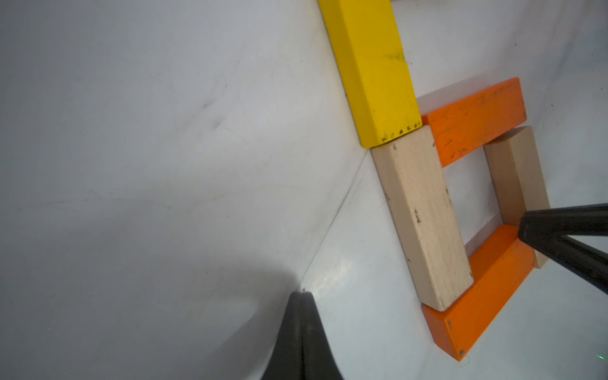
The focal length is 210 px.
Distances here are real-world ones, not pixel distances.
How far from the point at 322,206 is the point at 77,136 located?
9.3 cm

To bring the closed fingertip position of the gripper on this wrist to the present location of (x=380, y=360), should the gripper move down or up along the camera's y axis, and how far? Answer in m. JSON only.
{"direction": "down", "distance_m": 0.038}

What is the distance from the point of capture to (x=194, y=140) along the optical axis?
0.082 metres

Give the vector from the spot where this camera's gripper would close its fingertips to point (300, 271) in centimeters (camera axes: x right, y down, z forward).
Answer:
(0.0, -1.3, 0.3)

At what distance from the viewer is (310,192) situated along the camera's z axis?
0.324 ft

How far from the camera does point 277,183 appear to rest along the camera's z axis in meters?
0.093

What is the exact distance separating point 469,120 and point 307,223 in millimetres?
107

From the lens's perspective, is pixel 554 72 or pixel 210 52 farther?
pixel 554 72

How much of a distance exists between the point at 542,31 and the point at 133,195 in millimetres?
296

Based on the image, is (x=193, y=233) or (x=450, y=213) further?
(x=450, y=213)

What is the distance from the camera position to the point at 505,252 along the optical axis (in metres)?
0.135

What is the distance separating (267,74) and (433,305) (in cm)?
13.9

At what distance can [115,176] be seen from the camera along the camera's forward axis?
0.073 metres

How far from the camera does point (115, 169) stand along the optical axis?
2.89 inches

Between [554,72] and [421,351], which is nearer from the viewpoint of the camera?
[421,351]

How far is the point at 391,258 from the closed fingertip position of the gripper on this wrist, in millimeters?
56

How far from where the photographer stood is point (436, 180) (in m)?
0.109

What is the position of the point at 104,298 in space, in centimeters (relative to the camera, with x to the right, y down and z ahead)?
(-6.7, 3.6, 7.3)

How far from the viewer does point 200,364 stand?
0.275 feet

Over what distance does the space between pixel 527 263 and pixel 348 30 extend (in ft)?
0.590

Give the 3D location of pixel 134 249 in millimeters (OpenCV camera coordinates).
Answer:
(-59, 21, 76)

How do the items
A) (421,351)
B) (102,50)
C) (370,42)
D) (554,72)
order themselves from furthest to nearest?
(554,72) → (421,351) → (370,42) → (102,50)

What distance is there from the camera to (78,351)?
0.231ft

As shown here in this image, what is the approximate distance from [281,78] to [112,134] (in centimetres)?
6.6

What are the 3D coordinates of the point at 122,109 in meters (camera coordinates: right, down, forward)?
(-0.062, -0.024, 0.074)

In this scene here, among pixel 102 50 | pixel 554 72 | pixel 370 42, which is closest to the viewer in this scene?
pixel 102 50

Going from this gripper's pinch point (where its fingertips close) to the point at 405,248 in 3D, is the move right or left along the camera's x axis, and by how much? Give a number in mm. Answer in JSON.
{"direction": "right", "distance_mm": 57}
